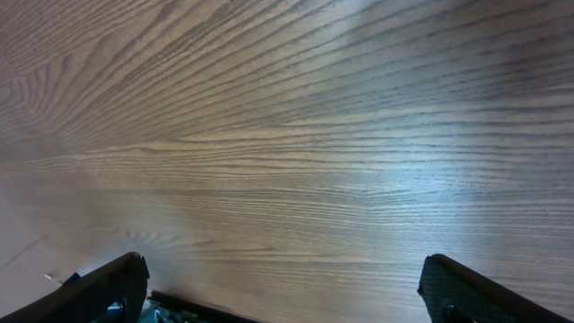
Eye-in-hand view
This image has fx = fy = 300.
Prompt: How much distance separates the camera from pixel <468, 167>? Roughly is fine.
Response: 210 millimetres

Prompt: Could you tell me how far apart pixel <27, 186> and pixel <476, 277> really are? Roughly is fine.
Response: 845 millimetres

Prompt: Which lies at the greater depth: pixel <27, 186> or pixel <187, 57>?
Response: pixel <27, 186>

